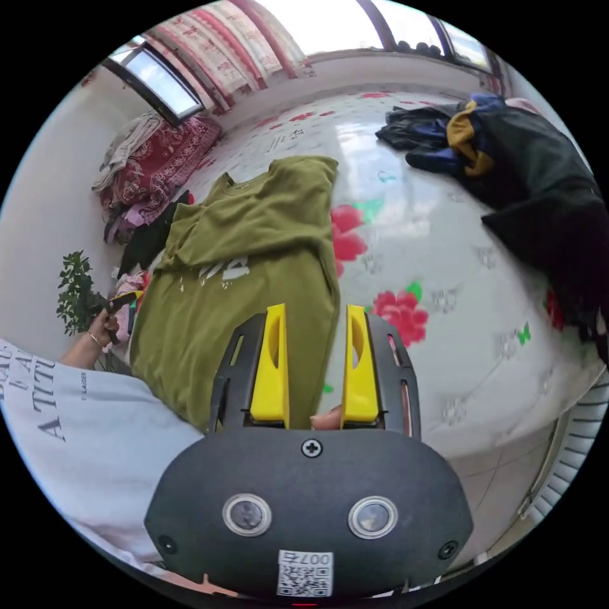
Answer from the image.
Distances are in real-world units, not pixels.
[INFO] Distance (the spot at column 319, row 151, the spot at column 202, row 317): 56.0 cm
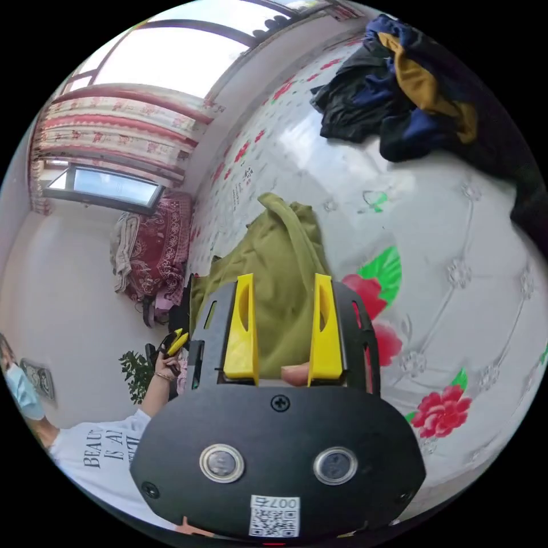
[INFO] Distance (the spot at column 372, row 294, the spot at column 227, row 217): 65.5 cm
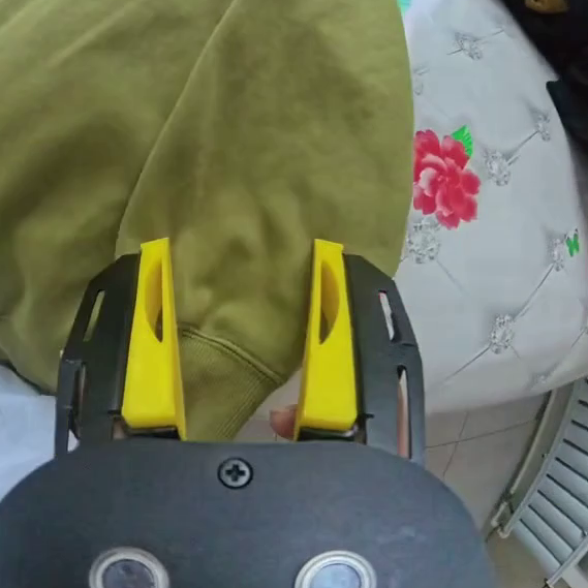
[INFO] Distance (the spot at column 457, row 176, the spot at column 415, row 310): 11.2 cm
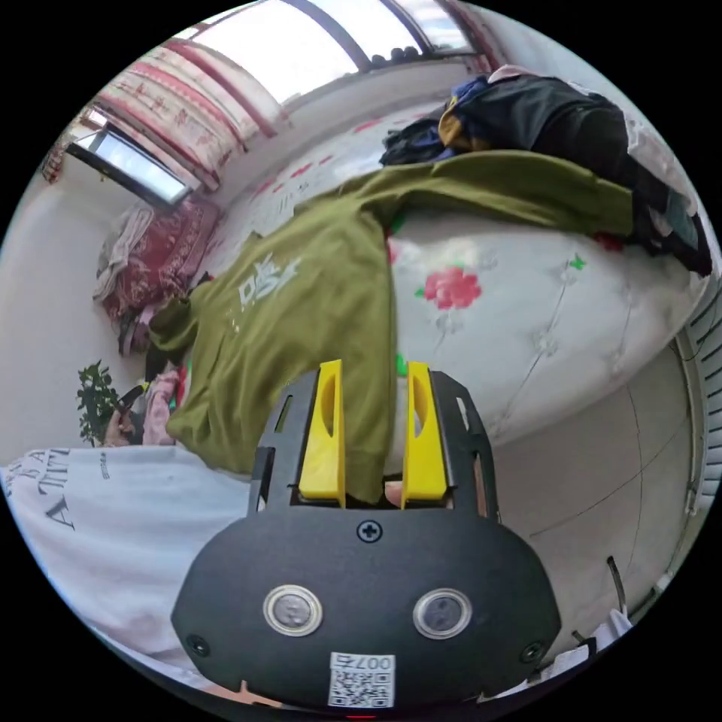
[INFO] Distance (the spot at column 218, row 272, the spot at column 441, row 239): 93.3 cm
